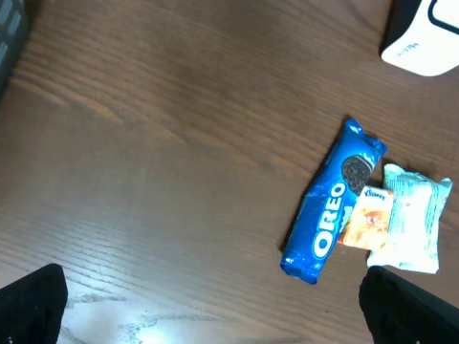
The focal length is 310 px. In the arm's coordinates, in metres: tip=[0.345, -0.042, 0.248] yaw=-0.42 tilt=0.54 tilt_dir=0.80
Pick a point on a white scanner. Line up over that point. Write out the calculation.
White scanner: at (437, 28)
Where the gripper would land: (165, 213)
Gap right in the image ≈ 0.290 m
Gap up in the image ≈ 0.207 m
Image right, in the arm's axes = (cos(yaw), sin(yaw)) = (cos(-0.42), sin(-0.42)) = (0.913, -0.408)
Image up, in the arm's axes = (-sin(yaw), cos(yaw)) = (0.408, 0.913)
Move = gap right × image right + gap up × image up = 0.290 × (0.913, -0.408) + 0.207 × (0.408, 0.913) = (0.349, 0.071) m
Target = tip + move = (0.345, -0.042) + (0.349, 0.071) = (0.694, 0.029) m
Distance to move = √(0.349² + 0.071²) = 0.356 m
Lined up to begin with (within 0.02 m)? 0.356 ≥ 0.02, so no
